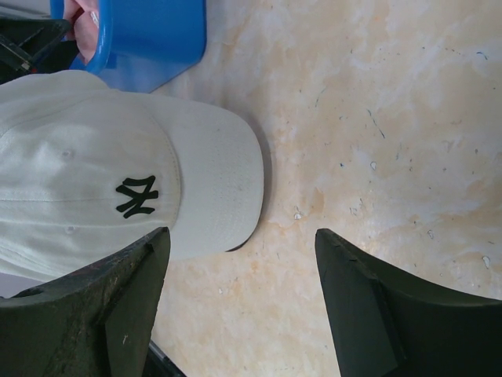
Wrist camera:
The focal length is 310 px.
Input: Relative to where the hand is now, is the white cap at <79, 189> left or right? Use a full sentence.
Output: With the gripper as reference, the white cap at <79, 189> sits to the left.
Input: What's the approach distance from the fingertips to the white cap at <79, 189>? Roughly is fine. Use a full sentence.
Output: In the gripper's forward direction, the gap from the tips to the white cap at <79, 189> measures 0.06 meters.
